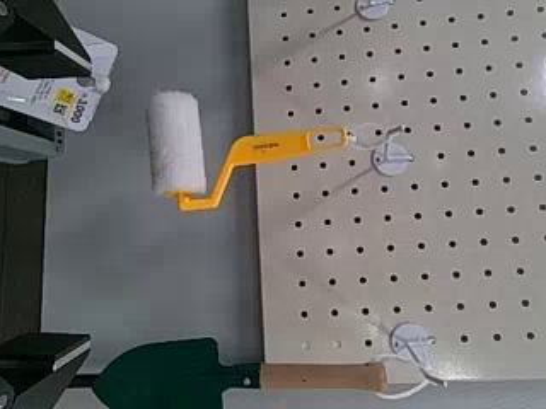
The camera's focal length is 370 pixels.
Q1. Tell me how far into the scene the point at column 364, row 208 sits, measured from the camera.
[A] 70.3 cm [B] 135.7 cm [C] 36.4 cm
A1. C

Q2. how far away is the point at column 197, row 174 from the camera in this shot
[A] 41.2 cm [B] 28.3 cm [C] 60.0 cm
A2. B

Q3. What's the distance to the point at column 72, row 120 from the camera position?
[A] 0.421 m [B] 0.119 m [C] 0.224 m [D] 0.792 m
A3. C

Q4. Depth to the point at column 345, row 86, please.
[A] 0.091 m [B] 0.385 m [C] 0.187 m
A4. B

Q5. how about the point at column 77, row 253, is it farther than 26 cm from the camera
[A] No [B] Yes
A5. B

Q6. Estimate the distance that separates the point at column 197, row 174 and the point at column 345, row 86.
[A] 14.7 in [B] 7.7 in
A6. B

